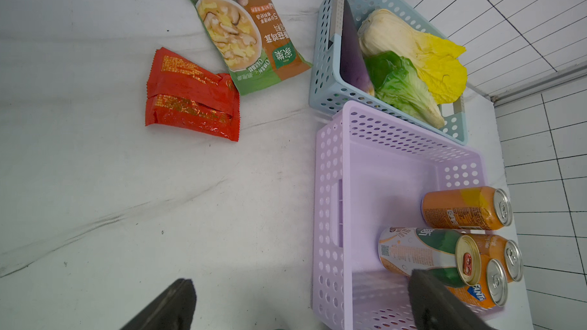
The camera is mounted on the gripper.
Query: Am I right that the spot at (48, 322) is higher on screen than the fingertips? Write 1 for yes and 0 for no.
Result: 0
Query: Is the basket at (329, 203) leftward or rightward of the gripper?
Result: right
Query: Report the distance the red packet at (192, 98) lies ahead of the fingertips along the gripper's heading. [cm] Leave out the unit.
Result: 17.7
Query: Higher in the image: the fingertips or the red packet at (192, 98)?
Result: the red packet at (192, 98)
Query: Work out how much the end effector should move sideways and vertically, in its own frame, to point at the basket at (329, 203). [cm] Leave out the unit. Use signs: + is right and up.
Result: (5.3, -7.4)
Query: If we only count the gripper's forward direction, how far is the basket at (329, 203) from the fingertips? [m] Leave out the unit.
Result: 0.154
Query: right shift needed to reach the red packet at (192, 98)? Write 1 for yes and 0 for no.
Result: 0
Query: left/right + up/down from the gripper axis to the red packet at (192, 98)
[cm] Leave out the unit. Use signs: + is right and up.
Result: (-10.2, 4.0)
